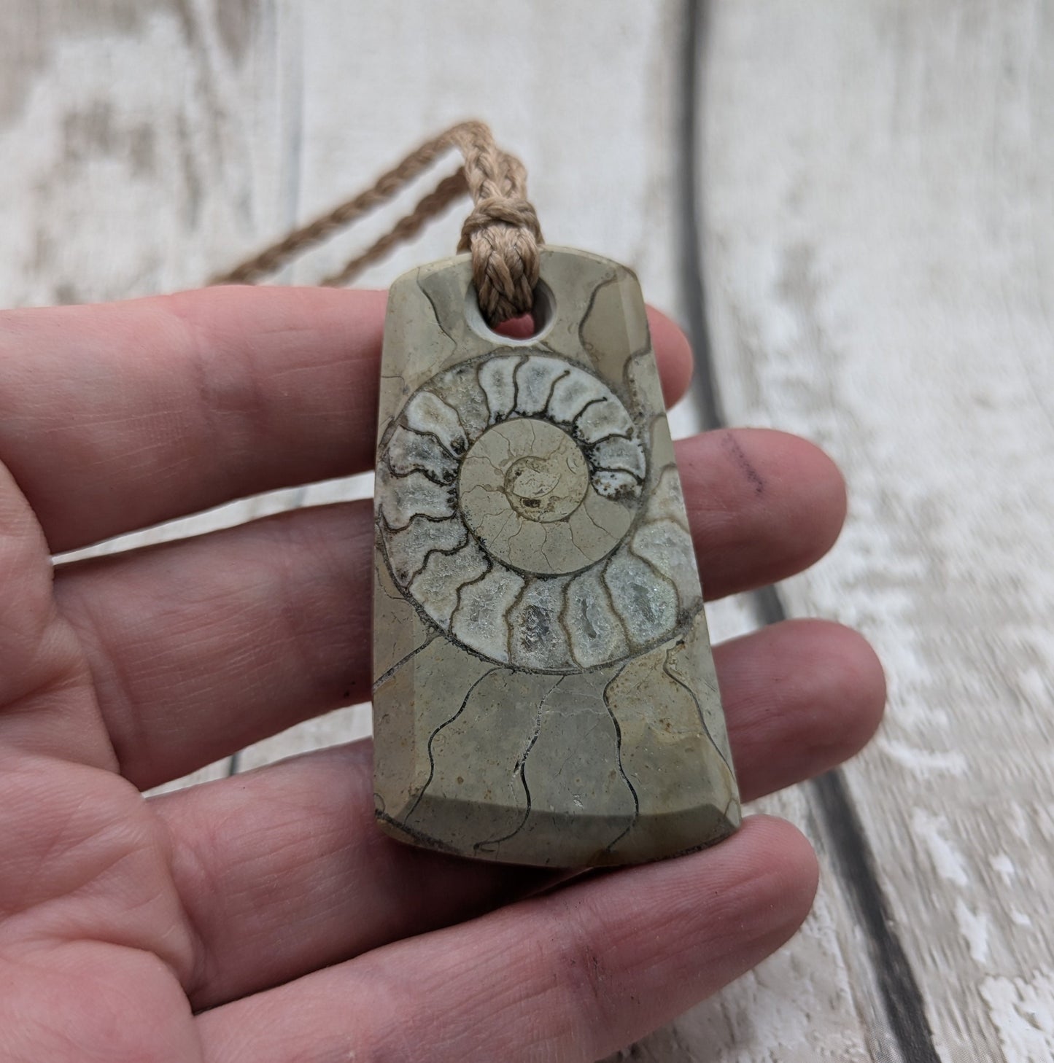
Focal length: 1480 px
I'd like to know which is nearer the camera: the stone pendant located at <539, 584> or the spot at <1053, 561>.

stone pendant located at <539, 584>

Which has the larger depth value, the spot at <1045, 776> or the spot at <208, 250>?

spot at <208, 250>

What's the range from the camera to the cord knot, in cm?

15.0

